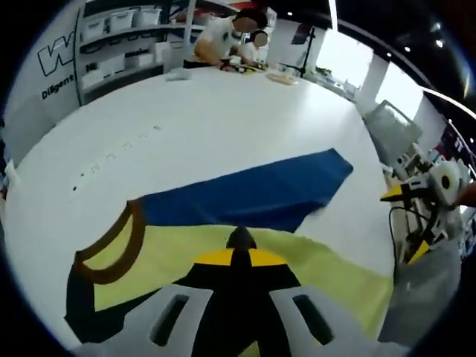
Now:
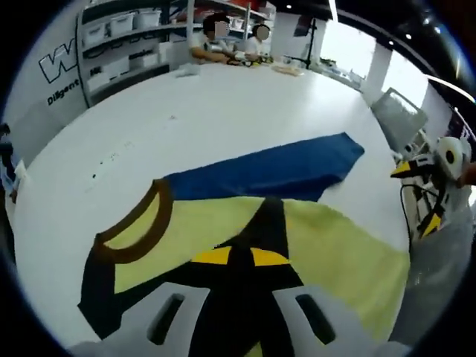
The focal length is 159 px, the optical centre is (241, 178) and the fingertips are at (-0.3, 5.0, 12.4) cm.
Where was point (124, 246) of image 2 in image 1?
[101, 268]
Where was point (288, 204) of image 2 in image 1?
[261, 234]
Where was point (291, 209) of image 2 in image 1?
[265, 239]
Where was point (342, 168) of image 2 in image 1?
[328, 190]
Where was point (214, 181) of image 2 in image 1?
[189, 204]
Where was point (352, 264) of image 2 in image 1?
[335, 291]
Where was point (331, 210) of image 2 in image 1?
[308, 242]
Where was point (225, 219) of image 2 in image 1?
[197, 246]
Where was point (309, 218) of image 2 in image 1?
[284, 249]
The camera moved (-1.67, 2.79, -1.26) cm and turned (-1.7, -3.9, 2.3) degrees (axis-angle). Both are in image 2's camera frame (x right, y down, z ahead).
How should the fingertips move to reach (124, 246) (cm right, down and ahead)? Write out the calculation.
Match in image 1: (101, 268)
Lens distortion: too large to triangulate
Estimated depth ≈ 13.6 cm
Right of the camera ≈ -13.7 cm
Down from the camera ≈ 8.0 cm
From the fingertips = (right, down, depth) − fingertips = (-13.7, 8.0, 13.6) − (-0.3, 5.0, 12.4) = (-13.4, 3.0, 1.2) cm
Between the fingers? no
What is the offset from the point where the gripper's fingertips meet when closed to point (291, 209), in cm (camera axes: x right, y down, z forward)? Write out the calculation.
Match in image 1: (265, 239)
Lens distortion: too large to triangulate
Estimated depth ≈ 18.8 cm
Right of the camera ≈ 6.3 cm
Down from the camera ≈ 3.9 cm
From the fingertips = (right, down, depth) − fingertips = (6.3, 3.9, 18.8) − (-0.3, 5.0, 12.4) = (6.6, -1.1, 6.4) cm
Between the fingers? no
